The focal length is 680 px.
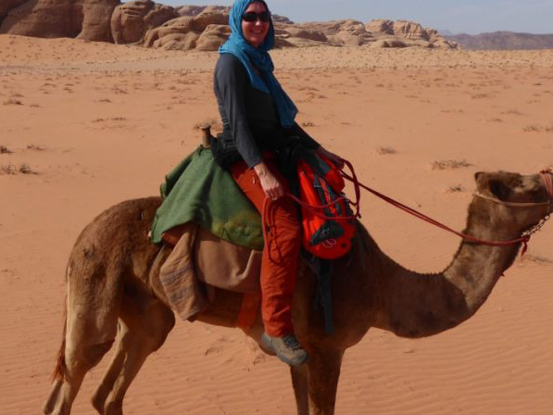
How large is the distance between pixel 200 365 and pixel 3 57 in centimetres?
6256

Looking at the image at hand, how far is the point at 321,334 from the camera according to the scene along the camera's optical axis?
4351mm

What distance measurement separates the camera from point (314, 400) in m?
4.46

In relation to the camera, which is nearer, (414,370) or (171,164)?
(414,370)

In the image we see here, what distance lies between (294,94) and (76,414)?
24.6m

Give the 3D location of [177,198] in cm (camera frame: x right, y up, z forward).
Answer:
(-66, 6, 447)

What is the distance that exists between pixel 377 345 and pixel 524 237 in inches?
146

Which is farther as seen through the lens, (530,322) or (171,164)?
(171,164)

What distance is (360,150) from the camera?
1897cm

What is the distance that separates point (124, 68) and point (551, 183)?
52.3 meters

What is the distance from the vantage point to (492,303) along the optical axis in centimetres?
926

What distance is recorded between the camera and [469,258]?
4.56 meters

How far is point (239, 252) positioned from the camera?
170 inches

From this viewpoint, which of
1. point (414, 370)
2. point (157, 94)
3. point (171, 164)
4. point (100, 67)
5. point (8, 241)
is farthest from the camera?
point (100, 67)

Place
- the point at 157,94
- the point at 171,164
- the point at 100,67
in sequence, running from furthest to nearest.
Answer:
the point at 100,67 > the point at 157,94 > the point at 171,164

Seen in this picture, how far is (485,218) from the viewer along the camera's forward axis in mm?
4517

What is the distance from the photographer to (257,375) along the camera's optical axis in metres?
7.15

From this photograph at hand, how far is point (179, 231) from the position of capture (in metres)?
4.41

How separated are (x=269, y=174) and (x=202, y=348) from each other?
4.16 m

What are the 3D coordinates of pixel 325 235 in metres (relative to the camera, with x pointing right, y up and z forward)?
(0.30, -0.17, 4.16)

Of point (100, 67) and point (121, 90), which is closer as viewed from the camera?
point (121, 90)

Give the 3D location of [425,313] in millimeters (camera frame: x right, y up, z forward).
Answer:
(981, -698, 4449)

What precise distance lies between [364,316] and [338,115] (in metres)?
21.0
